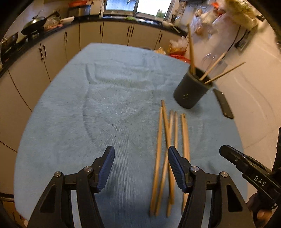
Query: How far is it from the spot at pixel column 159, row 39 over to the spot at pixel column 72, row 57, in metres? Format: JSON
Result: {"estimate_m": 1.199}
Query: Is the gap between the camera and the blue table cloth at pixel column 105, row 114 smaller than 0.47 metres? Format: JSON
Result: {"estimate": true}
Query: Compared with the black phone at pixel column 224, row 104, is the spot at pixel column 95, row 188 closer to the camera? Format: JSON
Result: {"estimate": true}
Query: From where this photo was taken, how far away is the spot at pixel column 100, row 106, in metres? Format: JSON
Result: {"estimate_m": 0.224}
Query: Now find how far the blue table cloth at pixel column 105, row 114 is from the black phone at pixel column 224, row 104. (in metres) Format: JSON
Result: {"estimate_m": 0.474}
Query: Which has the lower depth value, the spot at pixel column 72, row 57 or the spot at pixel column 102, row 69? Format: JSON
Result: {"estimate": "spot at pixel column 102, row 69"}
